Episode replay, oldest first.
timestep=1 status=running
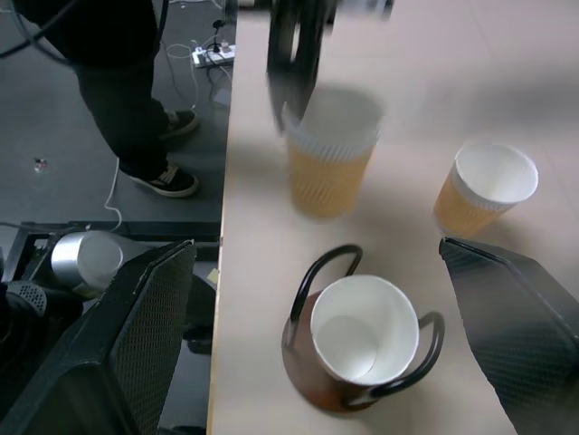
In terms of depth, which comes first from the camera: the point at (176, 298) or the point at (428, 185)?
The point at (176, 298), by the look of it.
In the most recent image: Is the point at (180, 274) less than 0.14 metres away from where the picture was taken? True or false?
True
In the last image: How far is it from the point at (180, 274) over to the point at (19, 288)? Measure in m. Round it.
Around 0.38 metres, point to point.
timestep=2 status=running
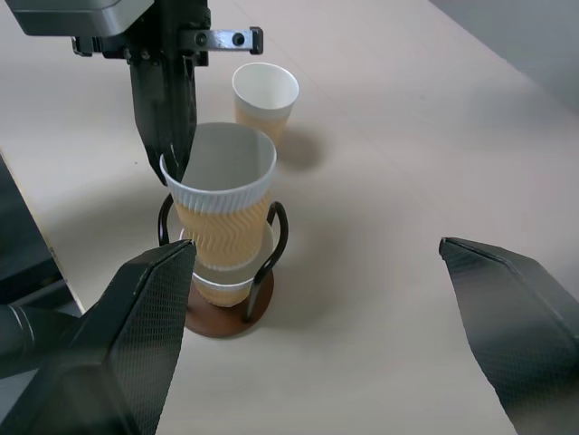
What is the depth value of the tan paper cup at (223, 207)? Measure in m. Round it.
Estimated at 0.21 metres.
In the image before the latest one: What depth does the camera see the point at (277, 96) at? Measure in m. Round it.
Looks like 0.23 metres.
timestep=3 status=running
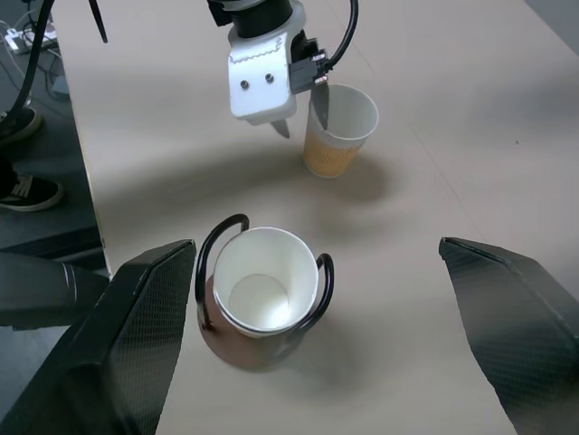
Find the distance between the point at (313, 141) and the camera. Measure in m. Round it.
Maybe 0.38 metres.
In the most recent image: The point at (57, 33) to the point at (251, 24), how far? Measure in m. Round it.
About 0.37 metres.
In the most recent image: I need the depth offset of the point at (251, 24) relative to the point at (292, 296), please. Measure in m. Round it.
Estimated -0.08 metres.
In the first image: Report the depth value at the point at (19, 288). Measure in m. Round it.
It's 0.37 metres away.
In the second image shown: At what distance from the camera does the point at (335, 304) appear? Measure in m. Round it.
About 0.37 metres.
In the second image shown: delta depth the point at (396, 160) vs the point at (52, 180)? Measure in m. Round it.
Just about 0.12 metres.
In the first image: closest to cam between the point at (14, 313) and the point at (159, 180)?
Going with the point at (14, 313).
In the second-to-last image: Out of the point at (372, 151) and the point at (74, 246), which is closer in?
That's the point at (74, 246).
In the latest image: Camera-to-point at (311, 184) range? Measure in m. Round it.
0.42 metres or so.
